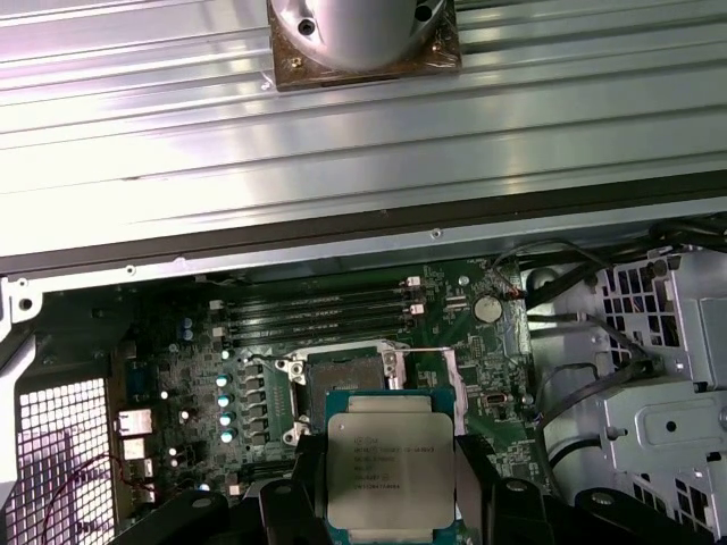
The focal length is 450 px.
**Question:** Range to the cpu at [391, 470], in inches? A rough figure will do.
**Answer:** 6 inches

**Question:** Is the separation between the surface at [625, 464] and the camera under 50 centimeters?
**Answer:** yes

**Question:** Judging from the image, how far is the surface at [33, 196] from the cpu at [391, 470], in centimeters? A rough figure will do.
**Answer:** 39 centimeters

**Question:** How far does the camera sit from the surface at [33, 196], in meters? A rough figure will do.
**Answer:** 0.38 meters

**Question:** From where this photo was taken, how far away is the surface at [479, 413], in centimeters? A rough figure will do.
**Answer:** 34 centimeters

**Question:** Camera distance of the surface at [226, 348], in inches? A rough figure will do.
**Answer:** 13 inches

